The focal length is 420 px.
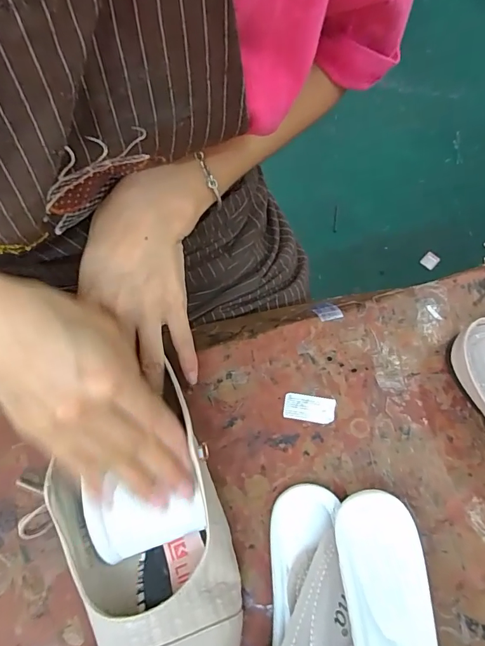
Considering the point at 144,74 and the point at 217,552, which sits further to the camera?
the point at 217,552

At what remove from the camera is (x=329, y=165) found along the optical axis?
1.304 m

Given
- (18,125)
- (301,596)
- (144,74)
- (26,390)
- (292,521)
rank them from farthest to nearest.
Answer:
(292,521), (301,596), (26,390), (144,74), (18,125)

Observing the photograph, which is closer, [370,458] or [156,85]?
[156,85]

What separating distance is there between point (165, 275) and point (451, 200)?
4.101 ft

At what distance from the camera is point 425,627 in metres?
0.237

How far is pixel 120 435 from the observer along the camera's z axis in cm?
24.9

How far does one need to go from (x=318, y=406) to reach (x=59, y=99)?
25.6 cm

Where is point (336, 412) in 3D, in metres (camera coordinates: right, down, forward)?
(0.075, 0.072, 0.325)

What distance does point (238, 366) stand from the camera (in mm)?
339

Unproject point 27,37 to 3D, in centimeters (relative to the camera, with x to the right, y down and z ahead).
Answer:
(-7.5, -10.0, 15.6)

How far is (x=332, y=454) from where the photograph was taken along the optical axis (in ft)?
1.029

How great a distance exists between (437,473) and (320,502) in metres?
0.093

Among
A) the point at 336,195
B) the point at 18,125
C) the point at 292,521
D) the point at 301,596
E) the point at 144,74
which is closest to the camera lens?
the point at 18,125

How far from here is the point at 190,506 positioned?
27.5 cm

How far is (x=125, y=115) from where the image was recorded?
219 mm

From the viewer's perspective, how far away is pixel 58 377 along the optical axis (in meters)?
0.227

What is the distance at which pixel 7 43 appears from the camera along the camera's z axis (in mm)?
157

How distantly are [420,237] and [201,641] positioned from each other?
120.3 centimetres

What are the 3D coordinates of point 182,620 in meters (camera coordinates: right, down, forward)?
(-0.035, 0.176, 0.239)

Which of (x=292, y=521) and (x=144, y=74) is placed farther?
(x=292, y=521)

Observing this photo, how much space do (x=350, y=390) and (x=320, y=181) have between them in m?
1.071

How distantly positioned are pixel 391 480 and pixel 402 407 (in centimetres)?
5.8
